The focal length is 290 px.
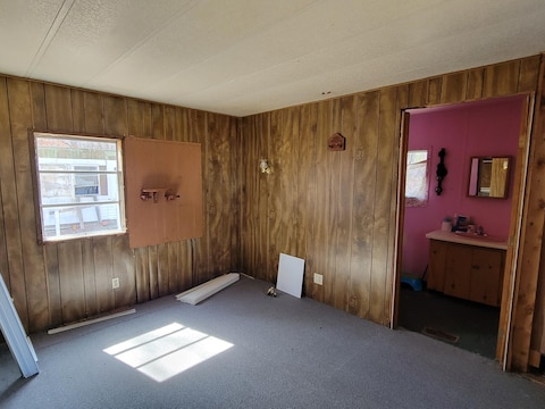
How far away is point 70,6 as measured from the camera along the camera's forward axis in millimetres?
1416

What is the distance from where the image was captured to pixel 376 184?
2.98 metres

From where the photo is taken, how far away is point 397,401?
2.02 m

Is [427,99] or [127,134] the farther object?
[127,134]

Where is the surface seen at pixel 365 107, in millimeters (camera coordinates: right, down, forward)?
(925, -978, 2991)

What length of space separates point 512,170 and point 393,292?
2182 millimetres

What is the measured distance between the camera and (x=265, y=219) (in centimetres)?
410

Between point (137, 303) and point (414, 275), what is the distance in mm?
3710

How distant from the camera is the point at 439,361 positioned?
244 cm

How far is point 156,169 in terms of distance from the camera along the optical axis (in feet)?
11.1

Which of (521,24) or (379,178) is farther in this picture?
(379,178)

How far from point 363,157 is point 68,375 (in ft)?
10.4

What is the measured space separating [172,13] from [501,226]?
13.6 ft

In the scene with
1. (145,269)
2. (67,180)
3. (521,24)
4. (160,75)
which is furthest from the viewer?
(145,269)

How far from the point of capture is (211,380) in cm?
215

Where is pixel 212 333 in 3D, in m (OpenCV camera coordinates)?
(-0.57, 1.23, 2.78)

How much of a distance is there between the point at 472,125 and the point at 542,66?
1.77m

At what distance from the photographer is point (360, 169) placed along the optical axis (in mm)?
3090

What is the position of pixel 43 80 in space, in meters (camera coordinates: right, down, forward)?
(-2.04, -1.11, 2.54)

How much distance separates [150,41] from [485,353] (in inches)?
139

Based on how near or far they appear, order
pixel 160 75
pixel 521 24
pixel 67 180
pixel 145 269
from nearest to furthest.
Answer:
pixel 521 24 → pixel 160 75 → pixel 67 180 → pixel 145 269

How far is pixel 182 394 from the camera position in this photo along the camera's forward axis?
2002mm

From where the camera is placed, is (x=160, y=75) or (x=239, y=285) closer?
(x=160, y=75)
